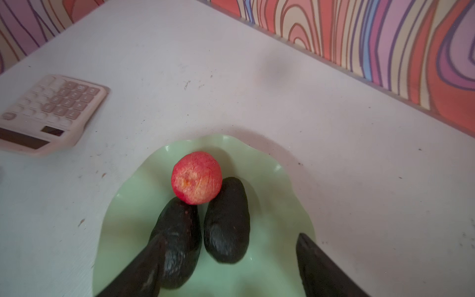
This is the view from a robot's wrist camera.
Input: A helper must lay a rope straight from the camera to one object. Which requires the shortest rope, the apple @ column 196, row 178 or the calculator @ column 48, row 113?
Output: the apple
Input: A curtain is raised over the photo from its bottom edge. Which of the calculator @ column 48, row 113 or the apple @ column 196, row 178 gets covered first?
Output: the apple
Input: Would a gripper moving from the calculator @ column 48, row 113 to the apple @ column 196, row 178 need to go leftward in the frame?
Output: no
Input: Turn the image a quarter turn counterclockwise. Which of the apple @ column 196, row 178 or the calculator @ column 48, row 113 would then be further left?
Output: the calculator
